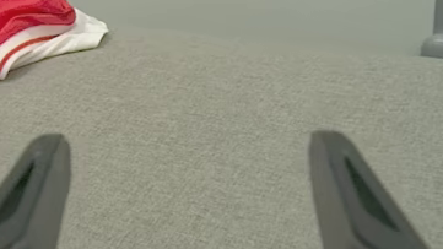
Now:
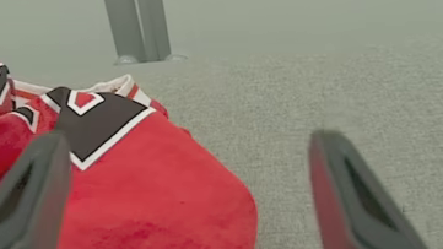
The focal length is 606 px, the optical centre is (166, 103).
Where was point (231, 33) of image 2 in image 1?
out of view
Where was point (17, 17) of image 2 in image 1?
out of view
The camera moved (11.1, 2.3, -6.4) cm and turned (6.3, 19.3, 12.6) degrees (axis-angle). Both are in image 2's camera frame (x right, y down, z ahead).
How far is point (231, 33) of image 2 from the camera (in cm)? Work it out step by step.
Same point in image 1: out of view, so can't triangulate
Estimated depth ~ 78.2 cm
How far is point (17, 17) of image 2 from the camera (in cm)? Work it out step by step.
Same point in image 1: out of view, so can't triangulate
Estimated depth ~ 81.1 cm
